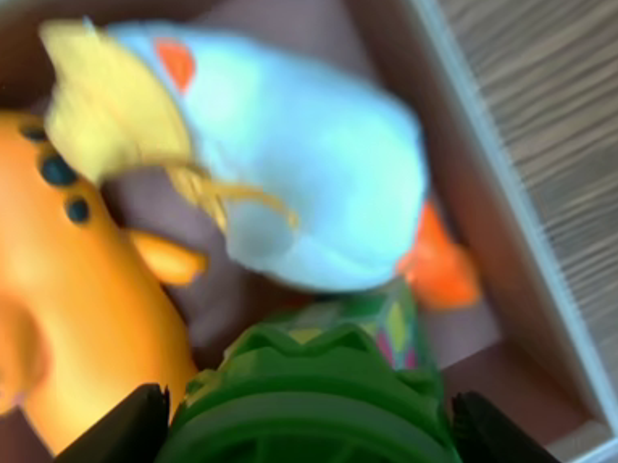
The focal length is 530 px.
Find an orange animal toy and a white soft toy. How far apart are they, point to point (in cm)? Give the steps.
Orange animal toy: at (79, 328), depth ≈ 17.6 cm
White soft toy: at (284, 142), depth ≈ 16.3 cm
Gap across the image ≈ 9.2 cm
Depth gap = 17.6 - 16.3 = 1.3 cm
Total distance = √(gap across the image² + depth gap²) = √(9.2² + 1.3²) = 9.3 cm
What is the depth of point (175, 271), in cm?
21.6
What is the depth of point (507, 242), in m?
0.166
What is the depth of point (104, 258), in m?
0.185
